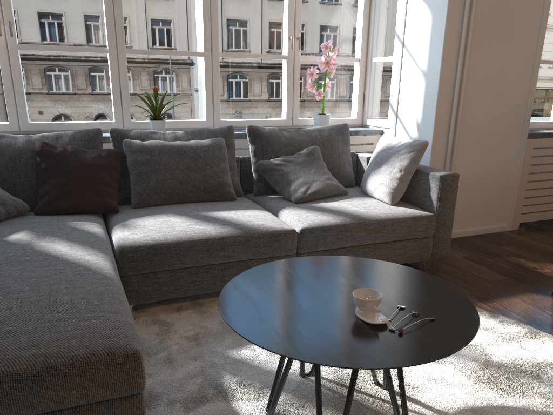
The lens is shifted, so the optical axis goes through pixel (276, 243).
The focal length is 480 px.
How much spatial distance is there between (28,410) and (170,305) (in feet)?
4.21

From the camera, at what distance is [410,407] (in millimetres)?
1792

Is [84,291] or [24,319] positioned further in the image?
[84,291]

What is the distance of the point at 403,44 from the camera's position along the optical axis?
145 inches

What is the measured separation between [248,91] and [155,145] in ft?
167

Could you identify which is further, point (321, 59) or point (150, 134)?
point (321, 59)

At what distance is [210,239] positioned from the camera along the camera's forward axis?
2.46m

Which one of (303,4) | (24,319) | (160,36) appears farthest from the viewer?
(160,36)

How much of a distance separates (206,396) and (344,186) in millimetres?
2164

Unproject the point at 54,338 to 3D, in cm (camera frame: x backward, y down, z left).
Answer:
(-142, 28, 66)

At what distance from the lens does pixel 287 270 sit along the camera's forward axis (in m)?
1.84

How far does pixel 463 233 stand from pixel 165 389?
288cm

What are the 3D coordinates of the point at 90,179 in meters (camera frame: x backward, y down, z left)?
(-2.76, -0.37, 1.07)

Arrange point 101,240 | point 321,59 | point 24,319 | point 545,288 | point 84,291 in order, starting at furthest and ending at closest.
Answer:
point 321,59
point 545,288
point 101,240
point 84,291
point 24,319

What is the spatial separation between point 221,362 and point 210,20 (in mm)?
2670

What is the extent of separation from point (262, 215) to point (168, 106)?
5482cm

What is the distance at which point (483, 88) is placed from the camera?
355cm

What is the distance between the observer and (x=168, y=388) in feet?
6.18

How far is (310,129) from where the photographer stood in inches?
139

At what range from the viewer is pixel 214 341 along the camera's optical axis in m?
2.23

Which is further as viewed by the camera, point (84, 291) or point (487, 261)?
point (487, 261)

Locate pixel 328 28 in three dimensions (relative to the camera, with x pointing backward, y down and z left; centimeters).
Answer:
(-4905, -2202, -535)

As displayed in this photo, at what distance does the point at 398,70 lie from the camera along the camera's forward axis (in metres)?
3.77
